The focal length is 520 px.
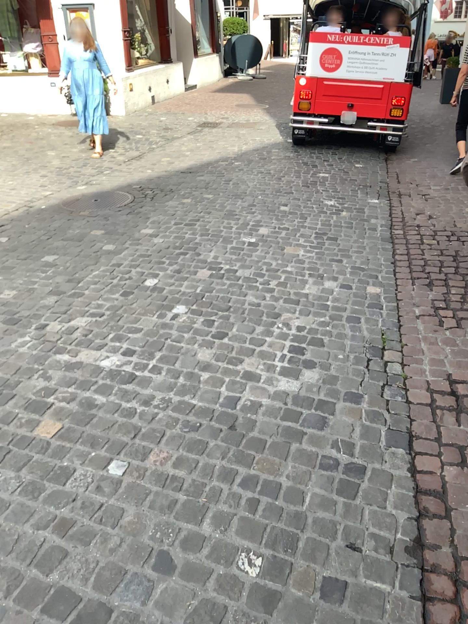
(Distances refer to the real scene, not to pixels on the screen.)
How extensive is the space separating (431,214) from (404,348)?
231 cm

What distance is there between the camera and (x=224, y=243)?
4.04 metres

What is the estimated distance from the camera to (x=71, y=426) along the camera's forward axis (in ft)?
7.21

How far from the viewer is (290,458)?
205 centimetres

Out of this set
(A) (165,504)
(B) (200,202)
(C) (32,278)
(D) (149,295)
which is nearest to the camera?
(A) (165,504)

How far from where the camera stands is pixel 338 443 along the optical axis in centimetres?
212

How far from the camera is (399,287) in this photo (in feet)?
11.2

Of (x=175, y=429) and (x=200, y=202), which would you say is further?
(x=200, y=202)

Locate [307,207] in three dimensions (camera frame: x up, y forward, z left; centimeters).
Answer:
(90, 482, -68)

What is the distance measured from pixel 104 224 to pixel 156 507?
311 cm

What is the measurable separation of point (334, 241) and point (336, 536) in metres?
2.75

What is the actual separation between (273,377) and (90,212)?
2.98m

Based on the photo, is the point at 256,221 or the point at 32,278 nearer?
the point at 32,278

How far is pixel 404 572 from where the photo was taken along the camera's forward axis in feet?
5.34

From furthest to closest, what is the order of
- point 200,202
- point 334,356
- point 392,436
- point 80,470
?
point 200,202
point 334,356
point 392,436
point 80,470

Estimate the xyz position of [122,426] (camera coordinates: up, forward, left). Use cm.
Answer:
(-51, 220, 47)

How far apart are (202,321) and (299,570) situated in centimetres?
159

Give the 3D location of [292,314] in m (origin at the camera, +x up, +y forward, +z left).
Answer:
(-0.05, 3.09, -0.35)

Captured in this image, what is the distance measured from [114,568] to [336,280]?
7.82 ft

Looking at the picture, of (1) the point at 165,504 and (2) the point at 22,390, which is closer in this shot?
(1) the point at 165,504

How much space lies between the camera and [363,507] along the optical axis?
1.84 metres

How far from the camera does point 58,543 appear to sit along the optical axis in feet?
5.58

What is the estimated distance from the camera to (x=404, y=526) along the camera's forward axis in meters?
1.78
